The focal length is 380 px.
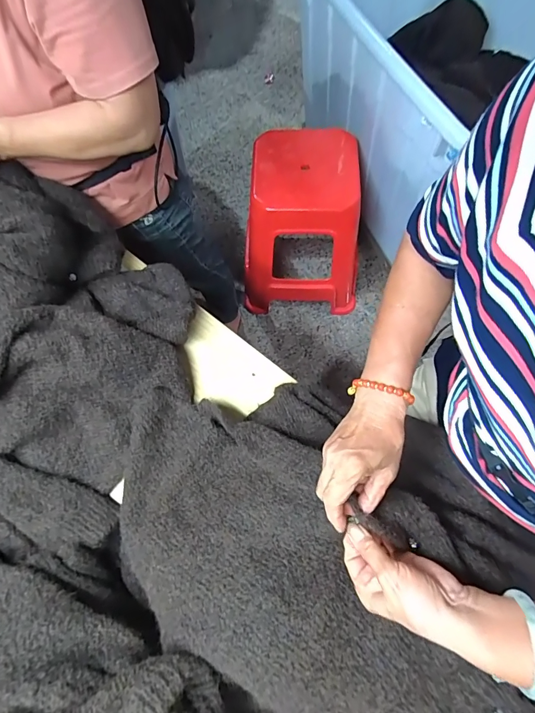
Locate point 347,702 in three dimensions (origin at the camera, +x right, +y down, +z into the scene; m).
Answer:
(0.076, 0.331, 0.361)

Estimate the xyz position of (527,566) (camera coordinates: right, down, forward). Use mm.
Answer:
(276, 223, 400)

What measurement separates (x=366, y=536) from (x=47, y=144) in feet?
2.124

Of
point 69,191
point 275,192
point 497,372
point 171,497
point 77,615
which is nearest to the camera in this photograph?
point 497,372

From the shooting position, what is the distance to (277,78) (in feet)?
6.378

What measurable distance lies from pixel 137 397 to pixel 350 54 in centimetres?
105.3

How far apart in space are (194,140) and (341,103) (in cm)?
91.1

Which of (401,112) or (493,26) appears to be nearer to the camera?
(401,112)

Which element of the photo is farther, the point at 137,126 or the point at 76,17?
the point at 137,126

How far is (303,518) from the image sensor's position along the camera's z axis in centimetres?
42.5

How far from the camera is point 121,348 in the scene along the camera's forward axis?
56.2 centimetres

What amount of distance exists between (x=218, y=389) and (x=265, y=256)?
0.675 m

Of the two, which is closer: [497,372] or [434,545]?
[497,372]

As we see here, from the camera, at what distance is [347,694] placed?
0.360 meters

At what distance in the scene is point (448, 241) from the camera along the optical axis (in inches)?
13.64

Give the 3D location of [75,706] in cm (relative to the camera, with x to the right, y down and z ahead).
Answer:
(-17.5, 31.8, 34.3)

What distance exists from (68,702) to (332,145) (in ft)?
4.235

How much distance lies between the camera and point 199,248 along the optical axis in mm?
1017

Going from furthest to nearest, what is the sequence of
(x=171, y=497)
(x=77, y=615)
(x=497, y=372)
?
(x=171, y=497), (x=77, y=615), (x=497, y=372)

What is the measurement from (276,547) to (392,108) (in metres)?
1.020

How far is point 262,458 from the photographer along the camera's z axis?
0.506 meters

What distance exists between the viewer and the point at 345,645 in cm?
36.8

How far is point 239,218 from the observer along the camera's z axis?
159.8cm
